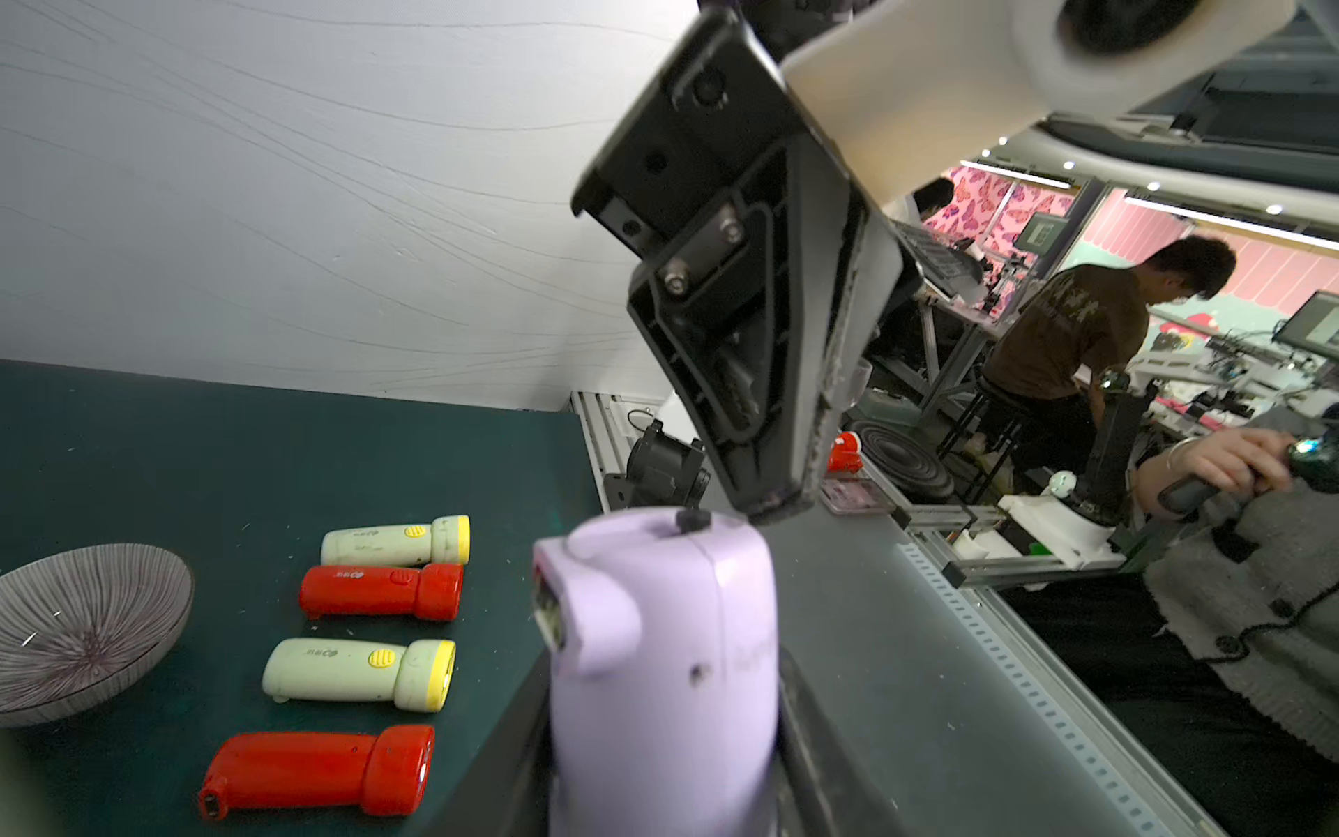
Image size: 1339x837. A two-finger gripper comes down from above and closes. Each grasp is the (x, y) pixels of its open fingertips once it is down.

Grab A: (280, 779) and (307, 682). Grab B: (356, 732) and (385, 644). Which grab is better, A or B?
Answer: B

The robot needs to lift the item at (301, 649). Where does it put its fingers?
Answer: [[338, 739], [373, 638]]

